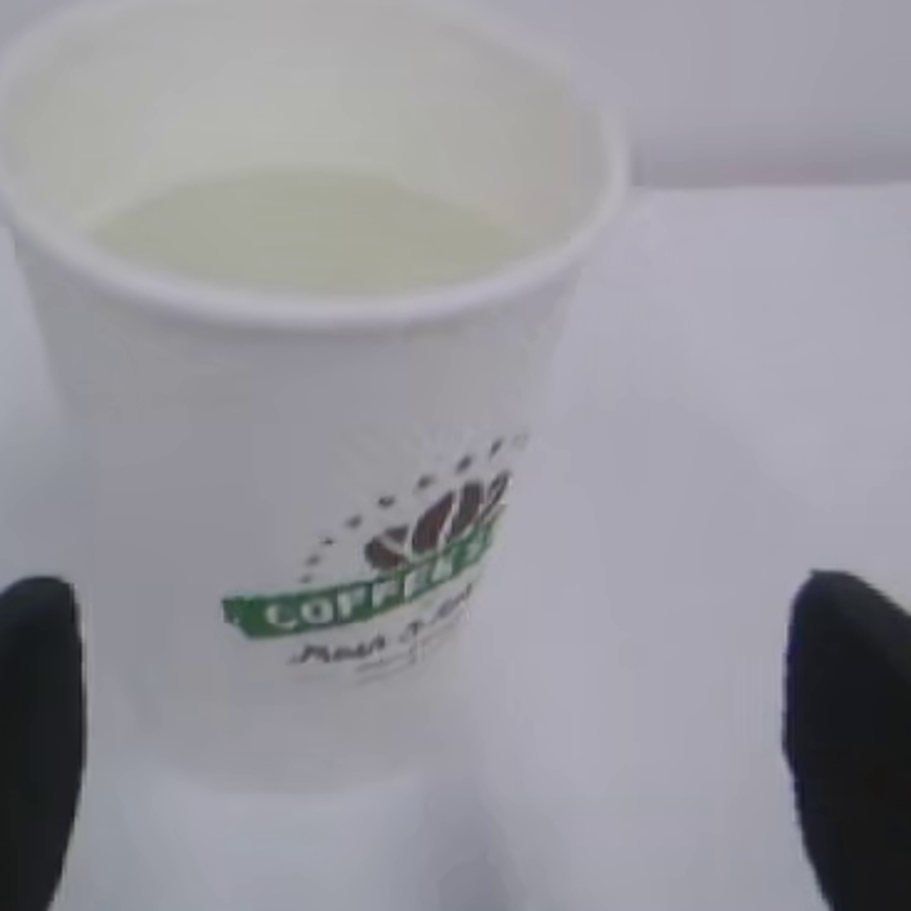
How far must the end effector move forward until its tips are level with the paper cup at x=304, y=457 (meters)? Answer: 0.032
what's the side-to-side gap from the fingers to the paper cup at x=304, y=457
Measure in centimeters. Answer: left: 1.6
